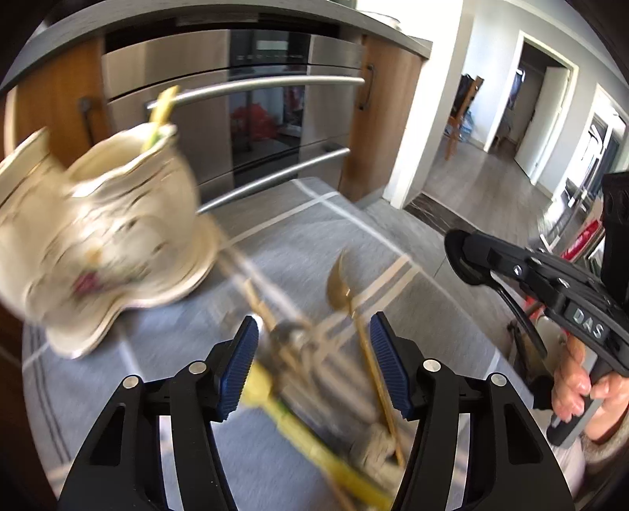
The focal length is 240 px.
Which is farther out, the spot at (309, 129) or the spot at (476, 118)?
spot at (476, 118)
need distance the spot at (150, 322) to the spot at (476, 118)
[cm] Digits only.
381.9
Tell me the distance between the camera and the spot at (173, 106). [cm] Digits only.
24.0
Which one is farther, camera-wise: the spot at (304, 260) or the spot at (500, 133)?
spot at (500, 133)
How far off is the spot at (150, 322) from whoever took this picture in cm? Digits only.
15.1
Along the viewing direction, how far away is the spot at (460, 254) in cm? Digits only.
13.0
Say how far the spot at (304, 260) is from the spot at (460, 254). [cm] Digits only.
12.7
